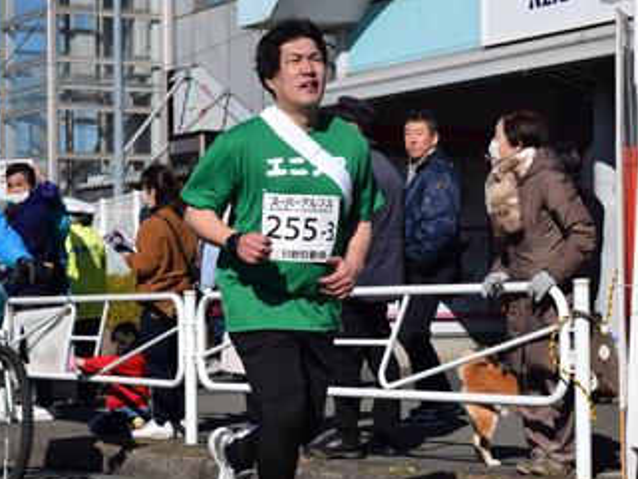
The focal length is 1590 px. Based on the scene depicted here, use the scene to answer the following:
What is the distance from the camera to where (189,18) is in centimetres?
3159

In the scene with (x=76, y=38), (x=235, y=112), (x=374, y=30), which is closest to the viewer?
(x=374, y=30)

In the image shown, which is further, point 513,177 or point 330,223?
point 513,177

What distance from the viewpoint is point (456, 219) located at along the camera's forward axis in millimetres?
9238

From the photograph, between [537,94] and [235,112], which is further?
[235,112]

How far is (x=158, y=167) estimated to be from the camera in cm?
1040

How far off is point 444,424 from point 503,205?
120 inches

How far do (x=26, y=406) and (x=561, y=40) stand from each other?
1026cm

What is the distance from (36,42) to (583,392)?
35939 millimetres

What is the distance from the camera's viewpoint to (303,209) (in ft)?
19.3

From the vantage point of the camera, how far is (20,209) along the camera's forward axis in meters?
11.2

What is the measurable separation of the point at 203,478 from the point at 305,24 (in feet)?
10.9

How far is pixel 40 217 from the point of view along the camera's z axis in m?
11.1

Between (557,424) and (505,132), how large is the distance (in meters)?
1.45

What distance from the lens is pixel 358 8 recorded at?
2041 cm

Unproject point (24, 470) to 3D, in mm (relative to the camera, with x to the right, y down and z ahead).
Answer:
(-1469, 1151, 7907)

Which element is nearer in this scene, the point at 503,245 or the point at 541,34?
the point at 503,245

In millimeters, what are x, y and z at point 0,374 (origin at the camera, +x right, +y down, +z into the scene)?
(-1631, 693, 8130)

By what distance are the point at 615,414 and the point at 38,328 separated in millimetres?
3987

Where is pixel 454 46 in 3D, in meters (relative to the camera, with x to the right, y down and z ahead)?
(1.59, -2.27, 18.80)

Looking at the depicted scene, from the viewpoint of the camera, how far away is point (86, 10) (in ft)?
135

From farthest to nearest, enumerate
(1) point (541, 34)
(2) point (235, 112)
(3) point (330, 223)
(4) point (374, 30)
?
(2) point (235, 112), (4) point (374, 30), (1) point (541, 34), (3) point (330, 223)

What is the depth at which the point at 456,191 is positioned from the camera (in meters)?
9.11
